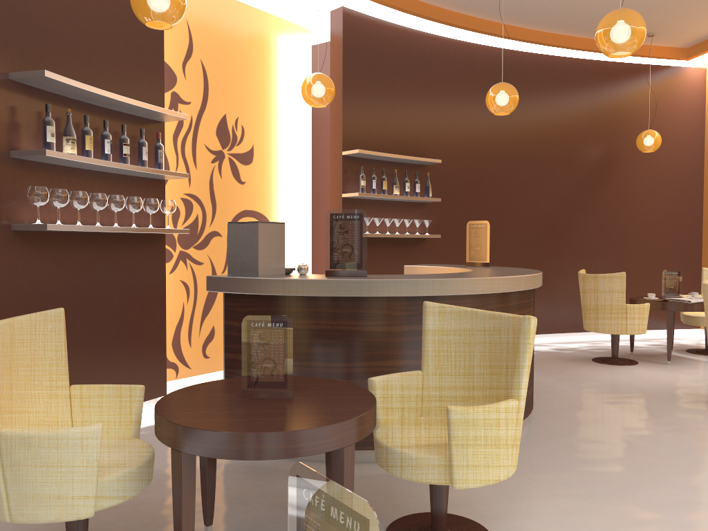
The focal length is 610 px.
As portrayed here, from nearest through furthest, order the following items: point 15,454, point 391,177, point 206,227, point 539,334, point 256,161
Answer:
point 15,454 < point 206,227 < point 256,161 < point 391,177 < point 539,334

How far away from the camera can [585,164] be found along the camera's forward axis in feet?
27.3

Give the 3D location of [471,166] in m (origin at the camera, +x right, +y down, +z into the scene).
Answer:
(1.47, -1.23, 7.66)

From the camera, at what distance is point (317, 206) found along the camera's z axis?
776 cm

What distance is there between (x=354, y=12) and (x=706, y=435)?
5.13 metres

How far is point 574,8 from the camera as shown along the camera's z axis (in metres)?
7.02

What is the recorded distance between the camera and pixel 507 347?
2.79 m

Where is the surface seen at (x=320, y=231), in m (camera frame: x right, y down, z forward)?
(-0.42, -0.42, 7.74)

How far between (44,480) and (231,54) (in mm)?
5093

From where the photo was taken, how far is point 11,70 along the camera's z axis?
3532mm

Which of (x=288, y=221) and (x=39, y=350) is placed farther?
(x=288, y=221)

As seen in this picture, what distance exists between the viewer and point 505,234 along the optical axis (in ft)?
26.0

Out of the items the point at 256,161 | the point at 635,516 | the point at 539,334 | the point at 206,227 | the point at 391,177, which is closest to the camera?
the point at 635,516

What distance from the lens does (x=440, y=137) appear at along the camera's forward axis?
741cm

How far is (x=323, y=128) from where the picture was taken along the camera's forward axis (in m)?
7.67

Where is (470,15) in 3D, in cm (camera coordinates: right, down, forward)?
(138, -295, 724)

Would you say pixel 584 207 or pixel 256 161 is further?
pixel 584 207

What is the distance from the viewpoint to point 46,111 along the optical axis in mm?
3625

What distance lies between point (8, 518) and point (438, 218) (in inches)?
234

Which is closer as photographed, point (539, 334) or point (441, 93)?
point (441, 93)

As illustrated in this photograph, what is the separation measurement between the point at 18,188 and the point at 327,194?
440cm

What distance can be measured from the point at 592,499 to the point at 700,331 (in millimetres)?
6925

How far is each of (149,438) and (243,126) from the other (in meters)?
3.49
